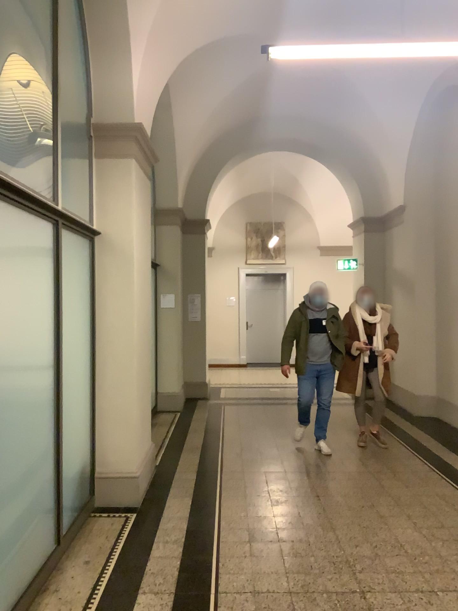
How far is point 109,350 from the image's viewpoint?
13.4ft

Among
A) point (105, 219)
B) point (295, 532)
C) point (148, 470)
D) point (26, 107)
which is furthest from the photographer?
point (148, 470)

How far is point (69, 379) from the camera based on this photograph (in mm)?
3633

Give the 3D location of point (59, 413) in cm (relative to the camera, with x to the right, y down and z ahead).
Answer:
(-104, 71, 314)

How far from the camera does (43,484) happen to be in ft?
9.59

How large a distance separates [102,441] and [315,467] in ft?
6.67

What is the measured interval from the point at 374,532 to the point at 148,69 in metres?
4.21

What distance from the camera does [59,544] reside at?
3.31 metres

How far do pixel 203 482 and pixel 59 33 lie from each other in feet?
12.0

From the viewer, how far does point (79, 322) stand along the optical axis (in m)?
3.90

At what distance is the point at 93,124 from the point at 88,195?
59 centimetres

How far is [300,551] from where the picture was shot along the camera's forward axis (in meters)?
3.24

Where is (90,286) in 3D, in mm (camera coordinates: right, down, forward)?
(-1121, -101, 4141)

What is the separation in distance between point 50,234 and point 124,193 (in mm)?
1201

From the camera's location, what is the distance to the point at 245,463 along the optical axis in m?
4.98

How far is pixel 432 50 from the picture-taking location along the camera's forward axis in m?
2.77

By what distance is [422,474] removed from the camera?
4641 millimetres

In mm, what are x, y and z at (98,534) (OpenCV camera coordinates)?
(-895, 1619, 3486)

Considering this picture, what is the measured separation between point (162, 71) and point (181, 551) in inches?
160

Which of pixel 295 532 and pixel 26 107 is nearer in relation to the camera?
pixel 26 107

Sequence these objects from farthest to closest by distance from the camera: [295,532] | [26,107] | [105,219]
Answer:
[105,219]
[295,532]
[26,107]

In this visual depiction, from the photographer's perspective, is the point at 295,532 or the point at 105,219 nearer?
the point at 295,532
